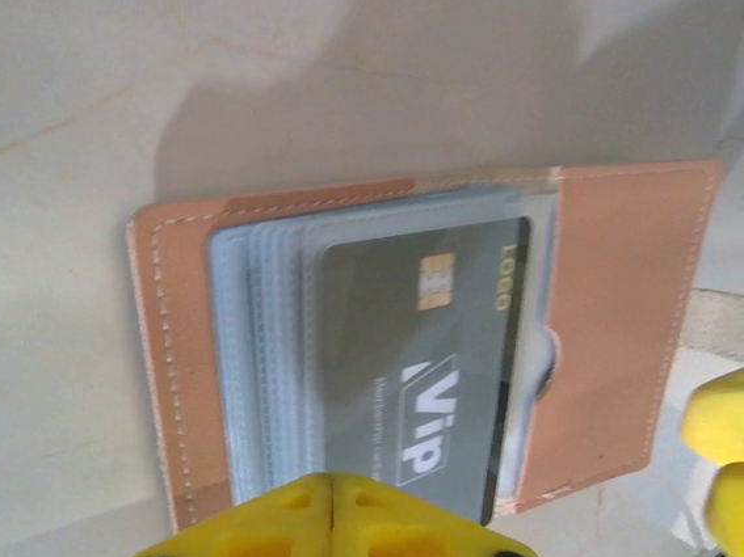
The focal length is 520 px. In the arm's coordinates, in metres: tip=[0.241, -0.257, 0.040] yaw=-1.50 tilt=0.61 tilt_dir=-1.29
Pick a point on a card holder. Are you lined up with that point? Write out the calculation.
Card holder: at (613, 336)
Spot straight below the gripper: (306, 474)
Offset right in the picture ≈ 0.105 m
Offset up in the picture ≈ 0.005 m
Picture right, in the arm's axes = (cos(yaw), sin(yaw)) = (cos(-1.50), sin(-1.50)) = (0.071, -0.997)
Picture up, in the arm's axes = (-sin(yaw), cos(yaw)) = (0.997, 0.071)
Move = offset right × picture right + offset up × picture up = 0.105 × (0.071, -0.997) + 0.005 × (0.997, 0.071) = (0.012, -0.104) m
New position = tip + move = (0.241, -0.257) + (0.012, -0.104) = (0.253, -0.361) m
Length of the move = √(0.012² + (-0.104)²) = 0.105 m
Lined up (within 0.02 m)? 0.105 ≥ 0.02, so no
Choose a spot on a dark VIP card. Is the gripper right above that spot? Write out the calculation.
Dark VIP card: at (429, 375)
Spot straight below the gripper: (306, 474)
Offset right in the picture ≈ 0.031 m
Offset up in the picture ≈ 0.013 m
Picture right, in the arm's axes = (cos(yaw), sin(yaw)) = (cos(-1.50), sin(-1.50)) = (0.071, -0.997)
Picture up, in the arm's axes = (-sin(yaw), cos(yaw)) = (0.997, 0.071)
Move = offset right × picture right + offset up × picture up = 0.031 × (0.071, -0.997) + 0.013 × (0.997, 0.071) = (0.015, -0.030) m
New position = tip + move = (0.241, -0.257) + (0.015, -0.030) = (0.256, -0.287) m
Length of the move = √(0.015² + (-0.030)²) = 0.034 m
Lined up (within 0.02 m)? 0.034 ≥ 0.02, so no
